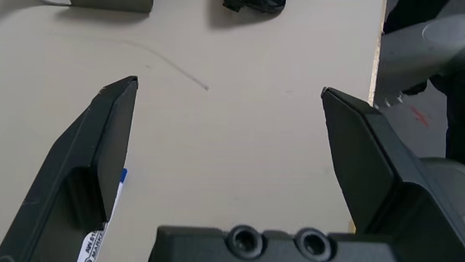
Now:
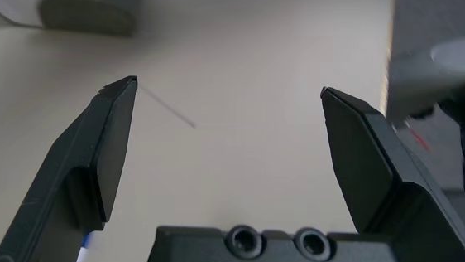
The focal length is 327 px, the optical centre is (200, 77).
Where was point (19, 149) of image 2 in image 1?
[59, 108]
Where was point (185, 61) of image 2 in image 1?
[197, 35]
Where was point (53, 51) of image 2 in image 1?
[81, 26]
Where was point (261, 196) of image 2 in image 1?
[264, 147]
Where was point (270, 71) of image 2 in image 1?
[272, 44]
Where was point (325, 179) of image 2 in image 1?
[319, 134]
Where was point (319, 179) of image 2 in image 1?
[314, 134]
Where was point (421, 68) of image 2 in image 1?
[413, 45]
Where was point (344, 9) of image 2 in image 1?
out of view
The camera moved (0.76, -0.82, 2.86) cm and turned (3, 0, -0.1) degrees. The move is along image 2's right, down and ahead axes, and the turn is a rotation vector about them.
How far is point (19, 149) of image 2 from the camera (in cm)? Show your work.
Same point in image 1: (59, 108)
Lens distortion: small
Without the rotation = (59, 108) rotated by (-3, 0, 0.1) degrees = (58, 125)
Shift in x = 58 - 19 = 39 px
Pixels from centre = 58 - 200 = -142 px
Depth = (focal length * move right - pixels from centre * move ahead) / shift = (327 * 0.76 - (-142) * 2.86) / 39 = (248.52 - (-406.12)) / 39 = 654.64 / 39 = 16.8 cm
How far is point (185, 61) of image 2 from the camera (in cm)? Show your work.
Same point in image 1: (197, 35)
Lens distortion: small
Without the rotation = (197, 35) rotated by (-3, 0, 0.1) degrees = (197, 52)
Shift in x = 197 - 185 = 12 px
Pixels from centre = 197 - 200 = -3 px
Depth = (focal length * move right - pixels from centre * move ahead) / shift = (327 * 0.76 - (-3) * 2.86) / 12 = (248.52 - (-8.58)) / 12 = 257.1 / 12 = 21.4 cm
